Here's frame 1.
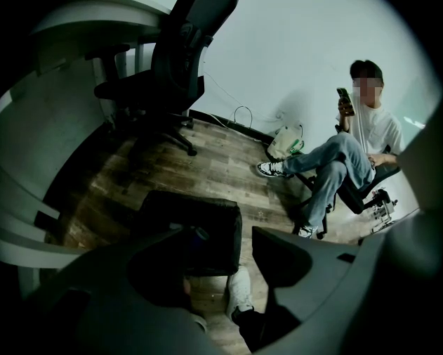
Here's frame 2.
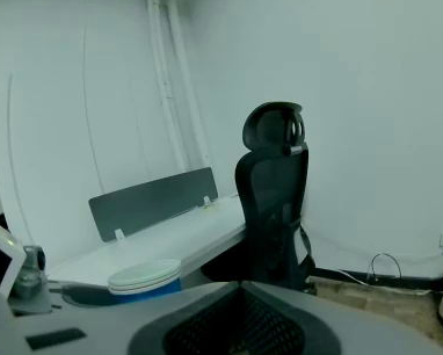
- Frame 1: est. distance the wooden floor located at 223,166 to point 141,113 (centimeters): 101.3
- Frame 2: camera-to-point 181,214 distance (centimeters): 110.6
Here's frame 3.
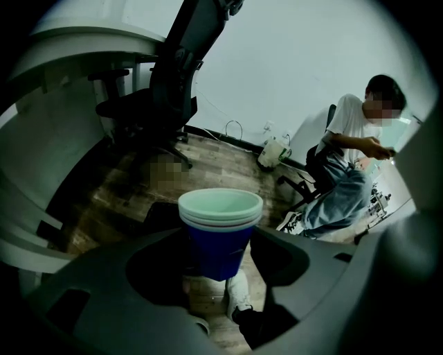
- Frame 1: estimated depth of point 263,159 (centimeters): 99.2
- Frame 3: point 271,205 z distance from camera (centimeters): 82.9
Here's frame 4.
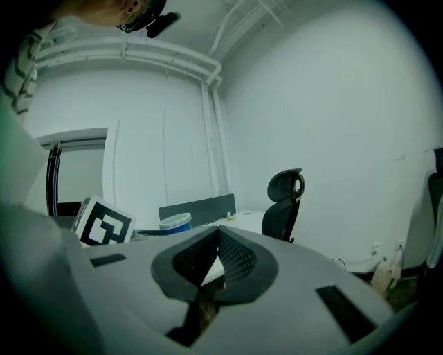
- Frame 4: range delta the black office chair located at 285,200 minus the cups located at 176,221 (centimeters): 26.8
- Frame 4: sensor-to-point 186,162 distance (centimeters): 108.7
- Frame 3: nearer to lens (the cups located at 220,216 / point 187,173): cups located at 220,216
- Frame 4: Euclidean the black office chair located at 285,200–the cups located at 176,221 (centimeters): 49.1
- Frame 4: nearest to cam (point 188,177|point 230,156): point 188,177
